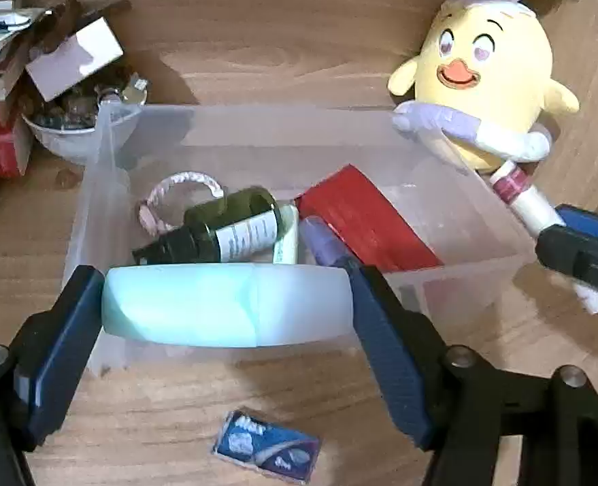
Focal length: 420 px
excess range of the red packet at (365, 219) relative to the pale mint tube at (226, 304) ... 185 mm
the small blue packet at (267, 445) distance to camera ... 193 mm
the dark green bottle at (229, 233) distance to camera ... 242 mm
